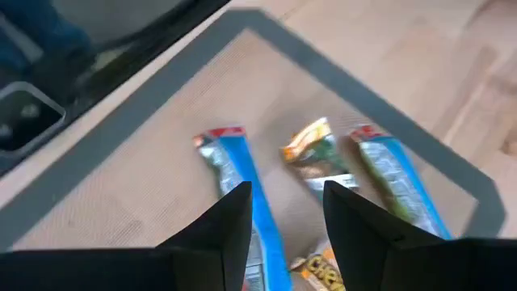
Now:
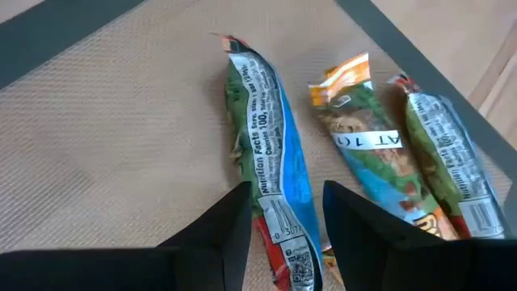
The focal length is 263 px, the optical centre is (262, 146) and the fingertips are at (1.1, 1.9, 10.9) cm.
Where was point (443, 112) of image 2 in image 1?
[388, 154]
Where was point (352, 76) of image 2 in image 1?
[313, 135]
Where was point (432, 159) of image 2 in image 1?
[387, 191]
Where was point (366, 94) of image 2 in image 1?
[325, 147]
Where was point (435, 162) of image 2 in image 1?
[389, 193]
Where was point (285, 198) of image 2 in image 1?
[259, 233]
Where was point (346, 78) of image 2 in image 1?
[308, 137]
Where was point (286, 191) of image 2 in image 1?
[259, 229]
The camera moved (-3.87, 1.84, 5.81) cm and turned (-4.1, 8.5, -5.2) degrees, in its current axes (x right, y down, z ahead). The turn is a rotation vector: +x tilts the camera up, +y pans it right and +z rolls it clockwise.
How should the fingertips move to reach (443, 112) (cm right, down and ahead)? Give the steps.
Same point in image 1: (388, 154)
Lens distortion: small
Corrected for the turn = (388, 154) rotated by (4.1, -8.5, 5.2) degrees = (343, 144)
Shift in x = 343 - 443 = -100 px
Pixels from centre = 343 - 262 = 81 px
Depth = (focal length * move right - pixels from centre * move ahead) / shift = (263 * (-3.87) - 81 * 5.81) / (-100) = (-1017.81 - 470.61) / (-100) = -1488.42 / (-100) = 14.9 cm
Right of the camera = (x - centre x) * depth / focal length = (443 - 262) * 14.9 / 263 = 10.3 cm
Down from the camera = (y - centre y) * depth / focal length = (112 - 146) * 14.9 / 263 = -1.9 cm
From the fingertips = (right, down, depth) - fingertips = (10.3, -1.9, 14.9) - (1.1, 1.9, 10.9) = (9.2, -3.8, 4.0) cm
Would the fingertips close on that exact spot? no
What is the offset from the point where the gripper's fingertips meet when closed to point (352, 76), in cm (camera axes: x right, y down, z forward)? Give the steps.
Same point in image 1: (313, 135)
Lens distortion: small
Corrected for the turn = (313, 135) rotated by (4.1, -8.5, 5.2) degrees = (275, 119)
Shift in x = 275 - 352 = -77 px
Pixels from centre = 275 - 262 = 13 px
Depth = (focal length * move right - pixels from centre * move ahead) / shift = (263 * (-3.87) - 13 * 5.81) / (-77) = (-1017.81 - 75.53) / (-77) = -1093.34 / (-77) = 14.2 cm
Right of the camera = (x - centre x) * depth / focal length = (352 - 262) * 14.2 / 263 = 4.9 cm
Down from the camera = (y - centre y) * depth / focal length = (76 - 146) * 14.2 / 263 = -3.8 cm
From the fingertips = (right, down, depth) - fingertips = (4.9, -3.8, 14.2) - (1.1, 1.9, 10.9) = (3.8, -5.7, 3.3) cm
Would the fingertips close on that exact spot? no
